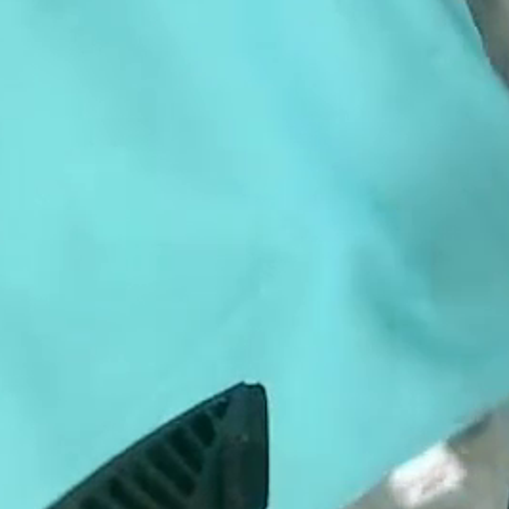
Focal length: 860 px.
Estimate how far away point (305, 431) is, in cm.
20.7
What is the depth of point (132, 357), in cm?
20.5
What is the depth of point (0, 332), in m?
0.204
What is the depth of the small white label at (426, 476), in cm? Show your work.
Physical size ≈ 1.8 cm
Opposite edges: (392, 494), (459, 461)
Size in the image = √((459 − 392)² + (494 − 461)²) = 75 px
Distance from the camera = focal length × physical size / size in the image = 860 × 1.8 / 75 = 20.6 cm
